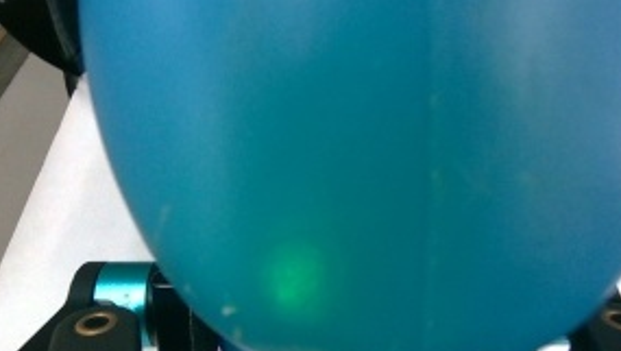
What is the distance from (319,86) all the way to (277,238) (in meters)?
0.017

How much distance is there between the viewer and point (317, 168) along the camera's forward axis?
52 mm

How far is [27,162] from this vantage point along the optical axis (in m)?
1.158

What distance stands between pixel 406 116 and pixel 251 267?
0.024 meters

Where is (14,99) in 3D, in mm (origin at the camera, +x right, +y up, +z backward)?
(-845, 218, -1306)

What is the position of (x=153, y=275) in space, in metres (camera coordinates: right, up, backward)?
(-0.028, -0.018, -0.081)

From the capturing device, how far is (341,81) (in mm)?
50

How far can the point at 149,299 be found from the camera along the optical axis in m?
0.079

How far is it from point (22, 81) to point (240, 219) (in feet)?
5.158

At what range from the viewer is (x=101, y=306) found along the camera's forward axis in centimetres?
7.3

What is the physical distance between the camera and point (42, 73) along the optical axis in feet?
4.572

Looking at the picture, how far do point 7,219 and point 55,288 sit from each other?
97.1cm

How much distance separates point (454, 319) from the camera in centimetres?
5.6

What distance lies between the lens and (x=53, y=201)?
294mm

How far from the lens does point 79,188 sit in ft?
0.994

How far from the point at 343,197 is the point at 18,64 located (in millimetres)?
1666

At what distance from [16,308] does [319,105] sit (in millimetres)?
267

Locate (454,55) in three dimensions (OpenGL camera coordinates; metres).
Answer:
(0.014, 0.012, -0.050)
